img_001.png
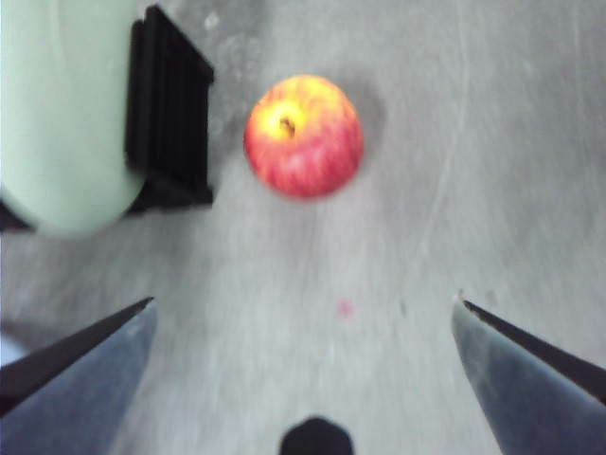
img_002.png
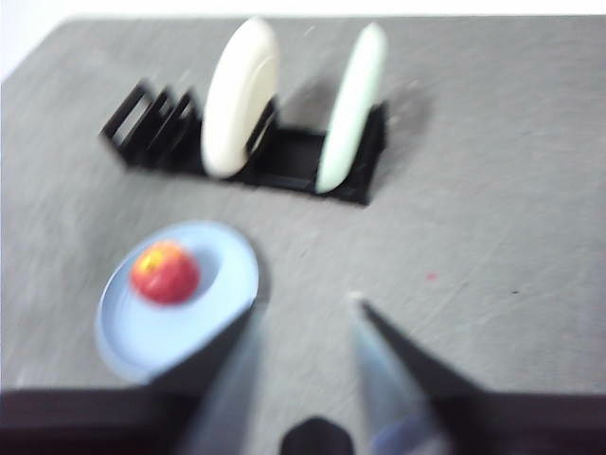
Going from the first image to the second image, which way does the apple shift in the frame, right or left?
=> Left.
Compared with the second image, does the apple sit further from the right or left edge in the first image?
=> Left.
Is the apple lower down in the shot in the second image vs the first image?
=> Yes.
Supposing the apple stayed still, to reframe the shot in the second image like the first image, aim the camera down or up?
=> Down.
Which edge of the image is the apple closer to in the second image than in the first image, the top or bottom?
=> Bottom.
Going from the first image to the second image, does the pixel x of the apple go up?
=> No.
